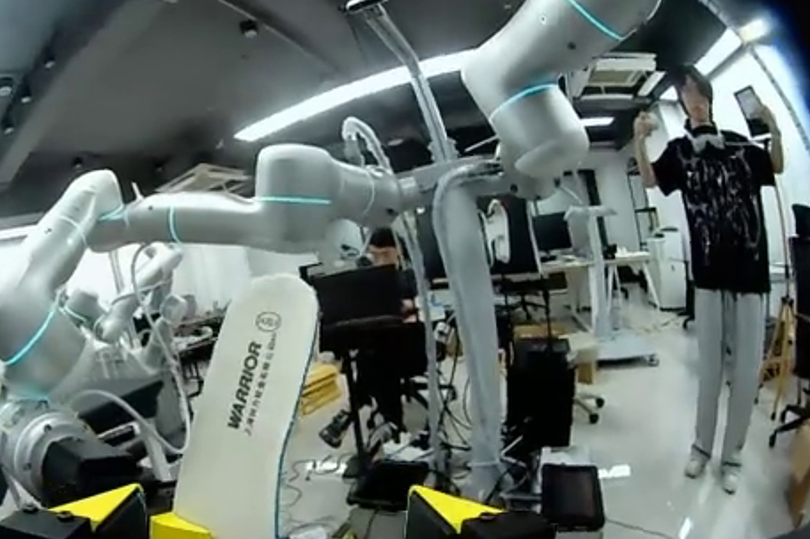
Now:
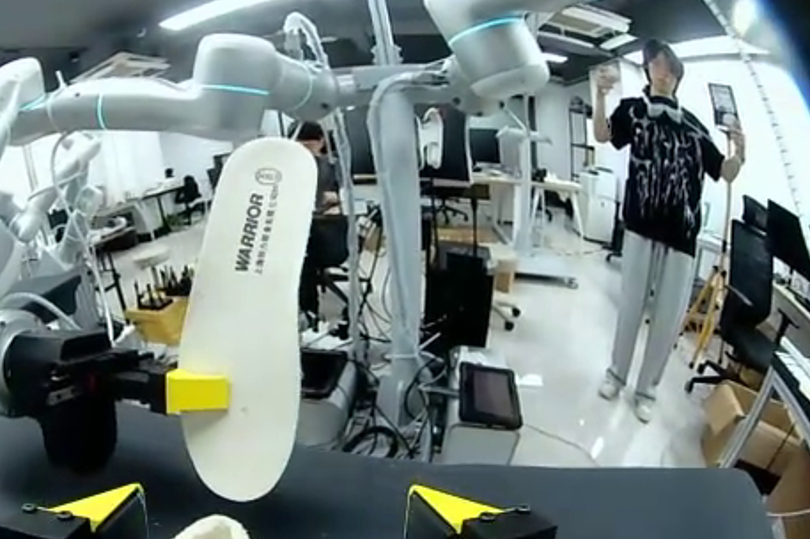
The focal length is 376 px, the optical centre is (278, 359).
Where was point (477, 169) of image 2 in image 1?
[551, 257]
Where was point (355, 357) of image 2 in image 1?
[436, 467]
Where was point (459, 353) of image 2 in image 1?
[541, 455]
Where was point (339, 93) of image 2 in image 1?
[403, 196]
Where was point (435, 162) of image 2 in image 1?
[504, 256]
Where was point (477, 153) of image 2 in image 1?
[546, 240]
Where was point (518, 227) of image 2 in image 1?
[596, 312]
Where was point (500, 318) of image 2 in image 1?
[584, 411]
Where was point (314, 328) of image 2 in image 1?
[396, 440]
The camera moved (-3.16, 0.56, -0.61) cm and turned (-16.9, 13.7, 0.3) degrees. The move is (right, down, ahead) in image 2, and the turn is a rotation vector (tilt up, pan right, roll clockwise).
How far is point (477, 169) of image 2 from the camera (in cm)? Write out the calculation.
Same point in image 1: (551, 257)
Lens distortion: too large to triangulate
Estimated depth ≈ 314.4 cm
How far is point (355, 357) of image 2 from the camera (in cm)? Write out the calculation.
Same point in image 1: (436, 467)
Lens distortion: too large to triangulate
Estimated depth ≈ 129.9 cm
